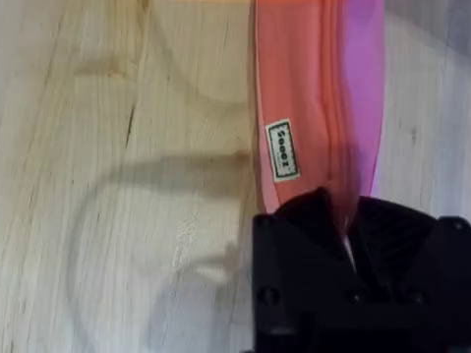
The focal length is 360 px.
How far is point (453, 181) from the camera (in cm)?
26.6
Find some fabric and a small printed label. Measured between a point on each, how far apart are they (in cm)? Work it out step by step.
Fabric: pixel (319, 38), depth ≈ 19.3 cm
Small printed label: pixel (279, 133), depth ≈ 21.8 cm
Difference in the image plane ≈ 5.1 cm
Depth difference = 21.8 - 19.3 = 2.5 cm
Total distance = √(difference in the image plane² + depth difference²) = √(5.1² + 2.5²) = 5.7 cm
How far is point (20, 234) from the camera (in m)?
0.25
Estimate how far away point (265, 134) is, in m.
0.23
